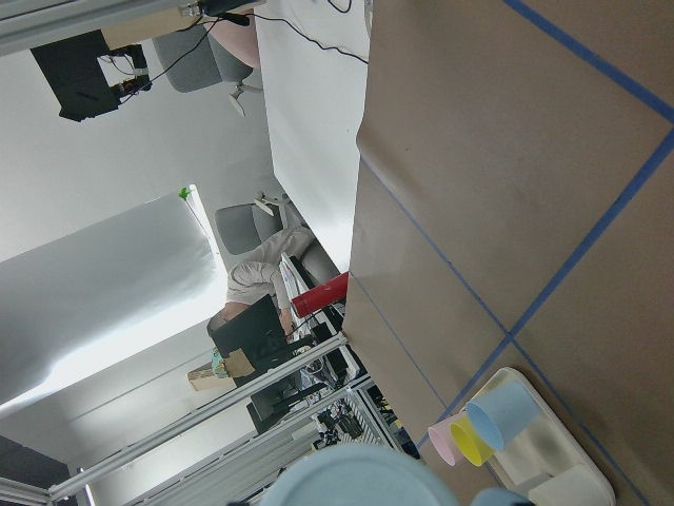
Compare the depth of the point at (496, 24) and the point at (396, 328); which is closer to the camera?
The point at (496, 24)
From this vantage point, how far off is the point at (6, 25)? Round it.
41 cm
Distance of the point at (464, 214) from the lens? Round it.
66 cm
